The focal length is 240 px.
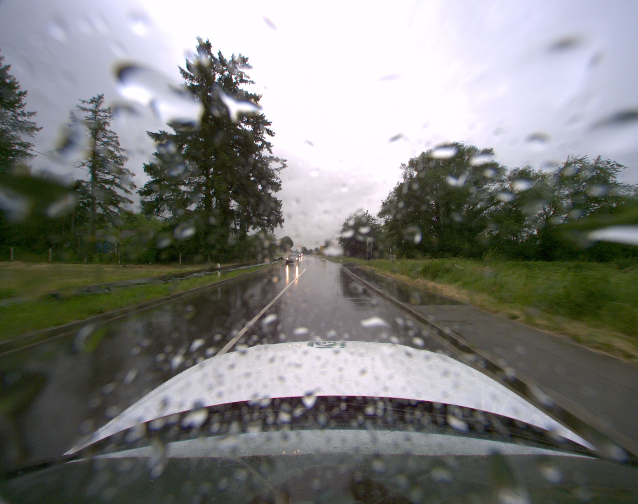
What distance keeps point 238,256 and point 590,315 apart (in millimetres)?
26240

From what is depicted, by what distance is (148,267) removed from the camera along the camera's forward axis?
23.0 metres

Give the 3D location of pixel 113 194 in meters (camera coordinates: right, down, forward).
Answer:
(-29.71, -7.82, 33.78)

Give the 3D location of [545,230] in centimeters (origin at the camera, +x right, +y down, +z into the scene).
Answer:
(3241, -284, 3478)

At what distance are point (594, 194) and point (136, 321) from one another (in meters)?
48.6

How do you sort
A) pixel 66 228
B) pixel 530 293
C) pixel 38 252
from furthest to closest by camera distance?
pixel 66 228 > pixel 38 252 > pixel 530 293

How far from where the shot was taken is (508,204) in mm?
32878

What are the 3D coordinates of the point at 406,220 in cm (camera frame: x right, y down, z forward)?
(1308, -464, 3782)

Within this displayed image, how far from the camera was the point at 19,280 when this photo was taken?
11971mm

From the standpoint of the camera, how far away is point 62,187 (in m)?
25.6

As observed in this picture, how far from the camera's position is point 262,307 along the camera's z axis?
6603mm

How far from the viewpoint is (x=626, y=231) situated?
31118mm

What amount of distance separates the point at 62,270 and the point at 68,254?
11743 mm

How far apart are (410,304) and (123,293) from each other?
27.6 feet

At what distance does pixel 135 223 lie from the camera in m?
66.5

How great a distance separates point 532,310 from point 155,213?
32169 millimetres

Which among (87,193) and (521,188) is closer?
(87,193)

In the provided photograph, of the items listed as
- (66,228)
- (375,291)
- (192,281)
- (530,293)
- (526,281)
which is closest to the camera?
(530,293)

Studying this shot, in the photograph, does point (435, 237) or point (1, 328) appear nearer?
point (1, 328)

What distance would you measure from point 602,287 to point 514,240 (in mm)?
44681

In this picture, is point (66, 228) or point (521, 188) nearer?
point (66, 228)

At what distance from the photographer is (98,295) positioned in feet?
21.2

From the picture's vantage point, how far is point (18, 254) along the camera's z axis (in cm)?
2314
